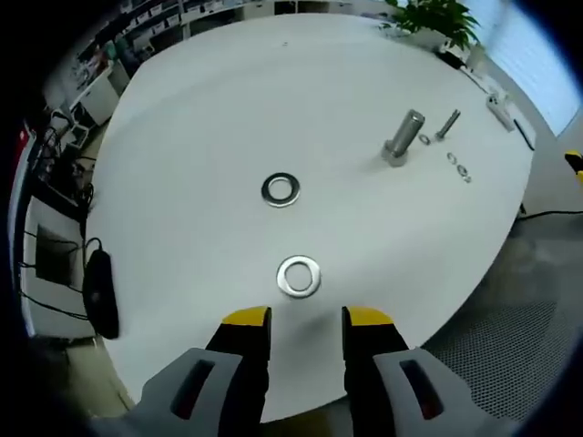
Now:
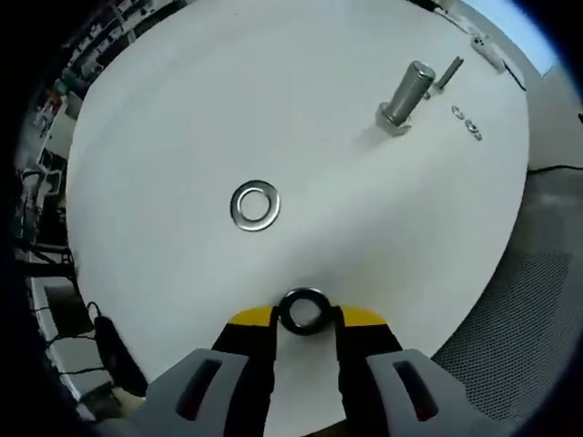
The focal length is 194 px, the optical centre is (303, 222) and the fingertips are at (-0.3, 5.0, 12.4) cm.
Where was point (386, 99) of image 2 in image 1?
[391, 138]
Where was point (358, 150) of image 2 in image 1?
[362, 171]
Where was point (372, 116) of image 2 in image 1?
[378, 149]
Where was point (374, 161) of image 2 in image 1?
[373, 182]
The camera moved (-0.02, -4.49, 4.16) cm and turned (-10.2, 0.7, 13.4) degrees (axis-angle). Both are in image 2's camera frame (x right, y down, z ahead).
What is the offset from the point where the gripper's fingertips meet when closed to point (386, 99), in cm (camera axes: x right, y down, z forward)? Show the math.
In image 1: (391, 138)
Lens distortion: too large to triangulate
Depth ≈ 14.9 cm
Right of the camera ≈ 8.1 cm
Down from the camera ≈ -12.1 cm
From the fingertips = (right, down, depth) − fingertips = (8.1, -12.1, 14.9) − (-0.3, 5.0, 12.4) = (8.4, -17.1, 2.5) cm
Between the fingers? no
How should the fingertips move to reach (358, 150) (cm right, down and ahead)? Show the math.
In image 1: (362, 171)
Lens distortion: small
Without the rotation = (362, 171) rotated by (10.2, -0.7, -13.4) degrees = (345, 119)
Shift in y = 119 − 150 = -31 px
Pixels from centre = 119 − 222 = -103 px
Depth = (focal length × move down − pixels from centre × move ahead) ÷ shift = (194 × (-4.49) − (-103) × 4.16) ÷ (-31) = (-871.06 − (-428.48)) ÷ (-31) = -442.58 ÷ (-31) = 14.3 cm
Right of the camera ≈ 4.4 cm
Down from the camera ≈ -5.8 cm
From the fingertips = (right, down, depth) − fingertips = (4.4, -5.8, 14.3) − (-0.3, 5.0, 12.4) = (4.7, -10.8, 1.9) cm
Between the fingers? no
